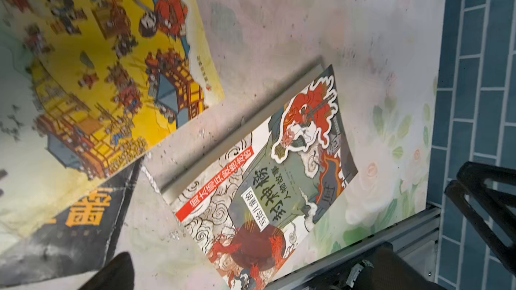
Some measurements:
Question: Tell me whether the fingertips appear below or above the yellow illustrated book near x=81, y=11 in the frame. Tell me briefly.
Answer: In the frame, the fingertips are below the yellow illustrated book near x=81, y=11.

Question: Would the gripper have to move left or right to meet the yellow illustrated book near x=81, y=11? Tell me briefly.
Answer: Left for the yellow illustrated book near x=81, y=11.

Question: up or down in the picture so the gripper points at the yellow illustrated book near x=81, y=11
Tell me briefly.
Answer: Needs to go up.

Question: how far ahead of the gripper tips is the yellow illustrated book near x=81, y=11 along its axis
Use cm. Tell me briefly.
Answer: Approx. 10.1 cm.

